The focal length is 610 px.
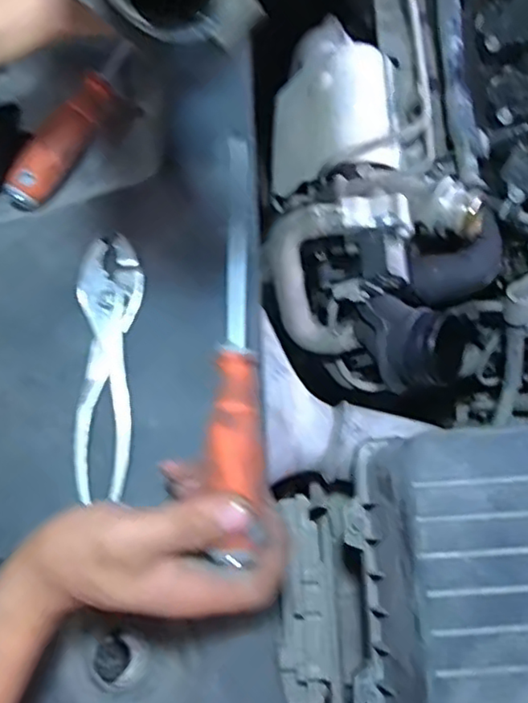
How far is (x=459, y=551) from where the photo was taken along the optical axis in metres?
0.34

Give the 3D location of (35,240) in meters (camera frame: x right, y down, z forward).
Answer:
(-0.163, -0.080, 0.450)

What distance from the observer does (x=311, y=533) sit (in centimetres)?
42.9

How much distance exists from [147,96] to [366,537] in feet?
1.27

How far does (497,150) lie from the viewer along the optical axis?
59.5 centimetres

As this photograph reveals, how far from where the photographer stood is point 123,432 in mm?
403

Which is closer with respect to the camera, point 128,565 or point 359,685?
point 128,565

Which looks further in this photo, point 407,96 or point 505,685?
point 407,96

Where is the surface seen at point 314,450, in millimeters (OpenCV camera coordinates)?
(46, 88, 540)

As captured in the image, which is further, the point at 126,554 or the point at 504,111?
the point at 504,111

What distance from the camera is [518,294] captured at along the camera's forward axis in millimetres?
514

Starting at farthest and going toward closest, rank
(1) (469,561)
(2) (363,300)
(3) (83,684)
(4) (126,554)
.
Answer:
1. (2) (363,300)
2. (3) (83,684)
3. (1) (469,561)
4. (4) (126,554)

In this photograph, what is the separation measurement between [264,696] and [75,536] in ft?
0.51

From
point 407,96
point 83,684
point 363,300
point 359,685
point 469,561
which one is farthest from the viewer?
point 407,96

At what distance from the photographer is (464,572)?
0.34 meters

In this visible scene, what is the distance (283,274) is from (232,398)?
0.23 metres

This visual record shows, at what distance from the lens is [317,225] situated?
52.6 cm

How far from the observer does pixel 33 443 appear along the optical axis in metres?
0.41

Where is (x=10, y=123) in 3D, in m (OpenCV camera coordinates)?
(-0.201, -0.183, 0.500)

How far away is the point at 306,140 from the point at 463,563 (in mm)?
438

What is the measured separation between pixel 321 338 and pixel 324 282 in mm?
58

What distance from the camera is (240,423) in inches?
13.01

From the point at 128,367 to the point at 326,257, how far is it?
249 mm
